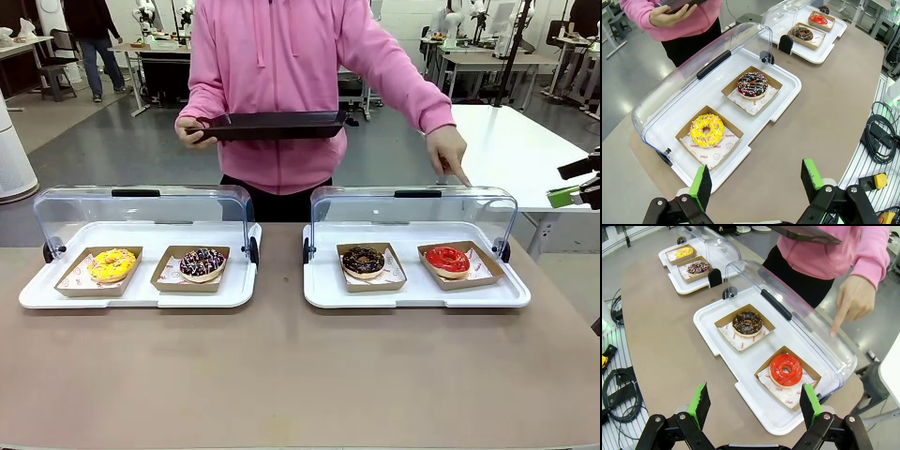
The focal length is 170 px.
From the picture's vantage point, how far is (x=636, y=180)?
1123 millimetres

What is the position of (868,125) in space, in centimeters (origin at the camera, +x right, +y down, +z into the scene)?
(51.8, 5.0, 61.4)

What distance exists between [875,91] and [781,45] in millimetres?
424

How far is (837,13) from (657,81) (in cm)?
315.7

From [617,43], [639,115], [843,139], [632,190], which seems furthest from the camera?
[617,43]

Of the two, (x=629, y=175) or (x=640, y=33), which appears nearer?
(x=629, y=175)

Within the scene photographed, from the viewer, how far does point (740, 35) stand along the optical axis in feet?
1.264

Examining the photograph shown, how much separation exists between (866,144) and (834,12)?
2.961 m

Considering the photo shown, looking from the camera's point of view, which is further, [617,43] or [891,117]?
[617,43]

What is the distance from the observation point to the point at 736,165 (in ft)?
1.325

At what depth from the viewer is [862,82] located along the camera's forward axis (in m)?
0.565

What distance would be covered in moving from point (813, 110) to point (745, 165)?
0.269 meters

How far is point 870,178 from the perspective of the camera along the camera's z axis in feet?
1.683

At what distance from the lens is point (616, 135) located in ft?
4.344

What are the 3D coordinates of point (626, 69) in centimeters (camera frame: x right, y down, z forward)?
(-176.2, -63.7, 186.7)

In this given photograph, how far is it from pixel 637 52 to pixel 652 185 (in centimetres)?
197.5

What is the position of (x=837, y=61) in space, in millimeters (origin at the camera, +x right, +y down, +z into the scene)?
(361, -217, 612)

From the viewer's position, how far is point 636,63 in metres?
1.907

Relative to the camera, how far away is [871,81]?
0.570 m

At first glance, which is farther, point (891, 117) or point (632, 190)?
point (632, 190)

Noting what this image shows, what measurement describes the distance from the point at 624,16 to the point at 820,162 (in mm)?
4914

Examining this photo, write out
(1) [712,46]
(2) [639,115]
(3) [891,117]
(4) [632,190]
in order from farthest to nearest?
(4) [632,190], (3) [891,117], (1) [712,46], (2) [639,115]

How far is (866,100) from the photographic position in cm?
52.5
